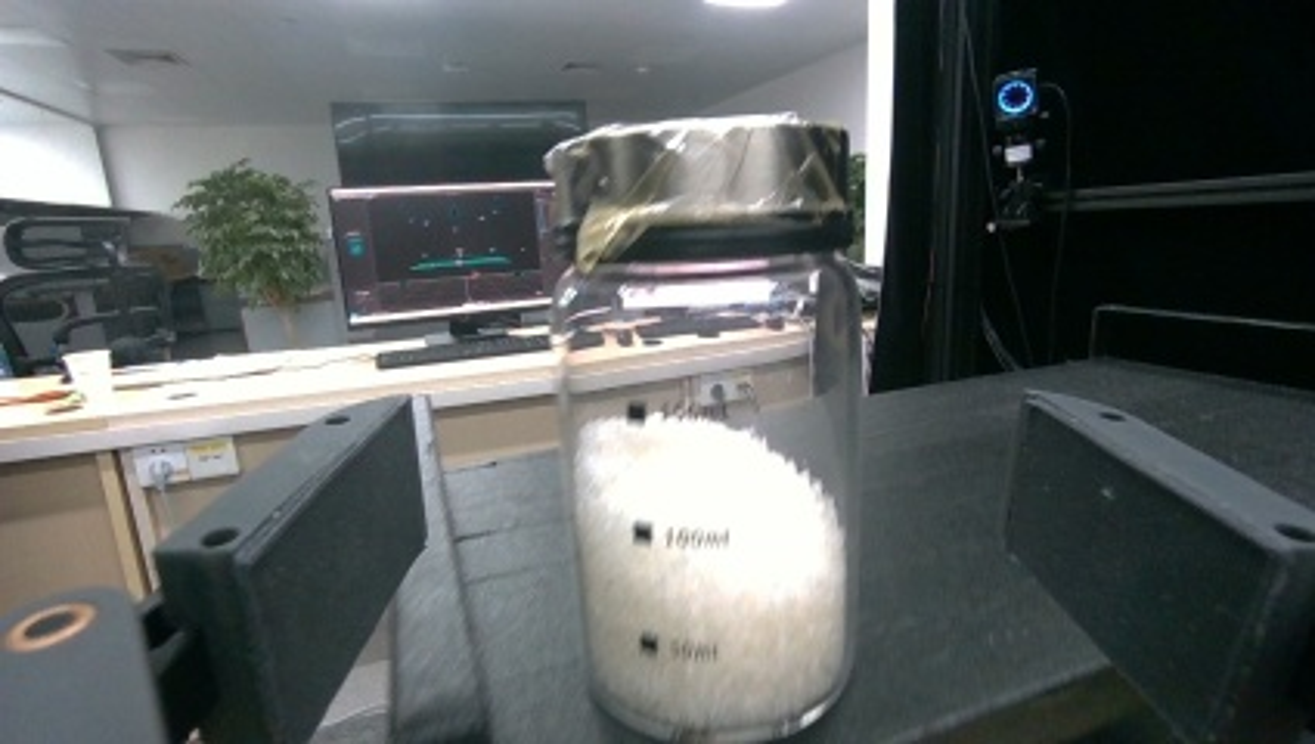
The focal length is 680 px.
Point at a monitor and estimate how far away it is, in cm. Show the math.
Position in the image: (445, 252)
Edge pixels: (445, 184), (452, 329)
Size in pixels = sqrt((452 - 445)**2 + (329 - 184)**2) = 145 px
Real size ~ 34.0 cm
Distance = focal length * real size / size in pixels = 680 * 34.0 / 145 = 159.4 cm
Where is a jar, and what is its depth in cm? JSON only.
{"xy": [705, 302], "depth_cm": 11.8}
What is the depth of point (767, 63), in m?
4.416
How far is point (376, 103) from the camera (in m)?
4.607
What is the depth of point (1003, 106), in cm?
101.6
